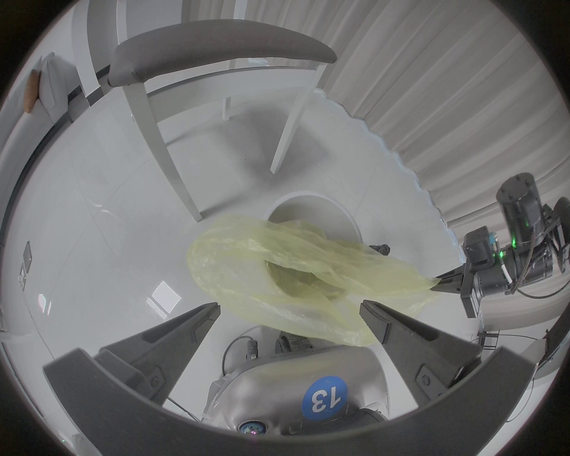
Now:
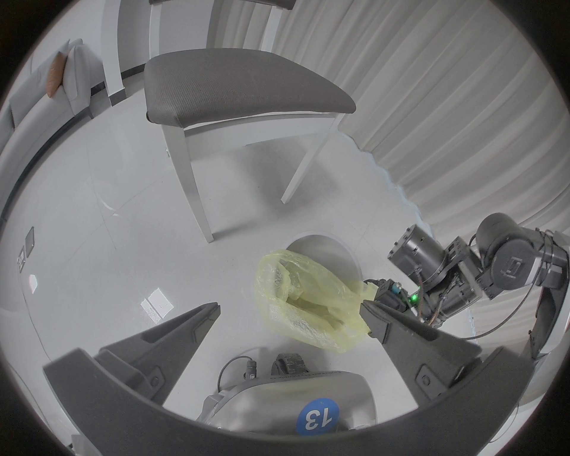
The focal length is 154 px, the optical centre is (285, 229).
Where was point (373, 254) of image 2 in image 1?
[372, 221]
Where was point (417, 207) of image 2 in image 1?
[414, 173]
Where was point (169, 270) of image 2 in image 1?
[161, 255]
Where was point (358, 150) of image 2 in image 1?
[349, 117]
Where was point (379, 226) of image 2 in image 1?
[376, 192]
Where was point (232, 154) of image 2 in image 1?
[215, 130]
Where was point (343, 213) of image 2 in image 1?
[338, 180]
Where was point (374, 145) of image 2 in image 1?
[366, 111]
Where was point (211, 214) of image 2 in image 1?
[197, 193]
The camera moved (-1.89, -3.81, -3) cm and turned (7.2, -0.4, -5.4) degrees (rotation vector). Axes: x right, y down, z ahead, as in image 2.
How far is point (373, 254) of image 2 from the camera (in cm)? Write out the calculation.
In image 1: (372, 221)
Lens distortion: too large to triangulate
Depth by eye ≈ 70.5 cm
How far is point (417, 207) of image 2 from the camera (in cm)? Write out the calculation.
In image 1: (414, 173)
Lens distortion: too large to triangulate
Depth by eye ≈ 106.4 cm
